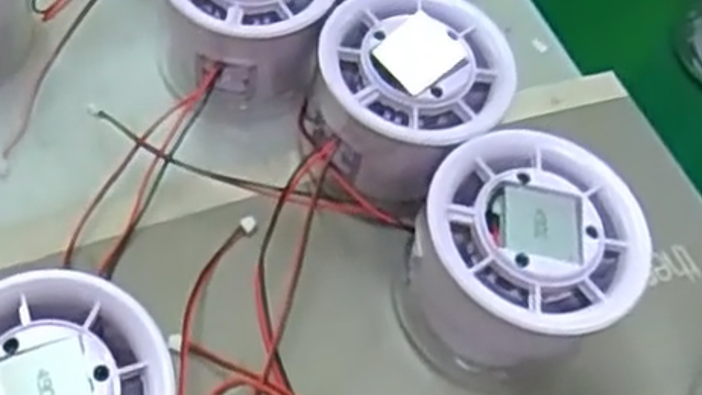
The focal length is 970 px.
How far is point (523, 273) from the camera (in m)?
0.25
